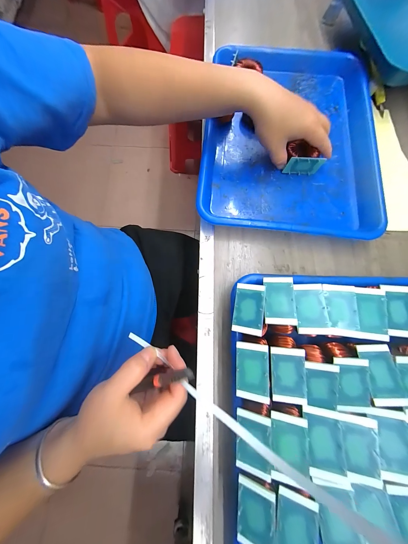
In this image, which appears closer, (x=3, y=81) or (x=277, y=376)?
(x=3, y=81)

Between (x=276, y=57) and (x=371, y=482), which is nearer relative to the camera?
(x=371, y=482)

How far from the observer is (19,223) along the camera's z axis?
0.148 m

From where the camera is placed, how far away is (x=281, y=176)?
306 millimetres

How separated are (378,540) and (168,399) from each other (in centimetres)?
19.4

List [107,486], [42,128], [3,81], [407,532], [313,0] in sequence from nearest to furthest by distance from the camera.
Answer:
1. [3,81]
2. [42,128]
3. [407,532]
4. [313,0]
5. [107,486]

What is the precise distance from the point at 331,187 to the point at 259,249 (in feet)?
0.488

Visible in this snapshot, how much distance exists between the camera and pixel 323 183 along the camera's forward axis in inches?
12.07

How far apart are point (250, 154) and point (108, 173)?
106.5 cm

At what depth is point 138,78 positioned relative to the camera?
21.3 centimetres

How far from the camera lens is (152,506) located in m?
0.834

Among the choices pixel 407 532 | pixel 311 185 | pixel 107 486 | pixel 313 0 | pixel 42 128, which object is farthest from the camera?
pixel 107 486

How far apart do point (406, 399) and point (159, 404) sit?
0.721 ft

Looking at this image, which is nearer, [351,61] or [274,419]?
[274,419]

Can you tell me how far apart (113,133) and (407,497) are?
154.5 centimetres

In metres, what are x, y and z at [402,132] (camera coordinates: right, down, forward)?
(0.318, -0.229, 0.327)

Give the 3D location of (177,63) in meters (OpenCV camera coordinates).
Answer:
(-0.029, -0.236, 0.204)

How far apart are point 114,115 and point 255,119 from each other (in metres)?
0.186

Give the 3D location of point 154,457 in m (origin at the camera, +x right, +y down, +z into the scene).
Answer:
(-0.210, 0.747, 0.919)

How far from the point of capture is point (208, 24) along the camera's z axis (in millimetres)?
354

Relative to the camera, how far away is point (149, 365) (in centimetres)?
19.7

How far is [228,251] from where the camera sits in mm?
286

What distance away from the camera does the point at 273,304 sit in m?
0.224
